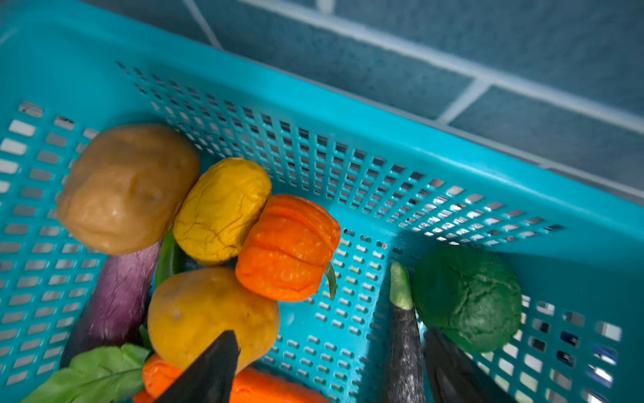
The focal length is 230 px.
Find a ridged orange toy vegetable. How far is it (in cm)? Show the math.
Location: (291, 242)
Edge pixels: (250, 231), (326, 267)
Apparent size = √((326 - 250)² + (267 - 231)²) = 84 px
True size ≈ 5.3 cm
Depth = focal length · true size / apparent size = 230 · 5.3 / 84 = 14.5 cm
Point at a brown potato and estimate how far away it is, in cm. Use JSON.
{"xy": [132, 178], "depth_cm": 13.5}
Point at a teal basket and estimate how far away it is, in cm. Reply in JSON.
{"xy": [414, 189], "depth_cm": 13.2}
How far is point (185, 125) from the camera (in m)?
0.161
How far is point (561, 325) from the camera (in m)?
0.129
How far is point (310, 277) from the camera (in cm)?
14.2
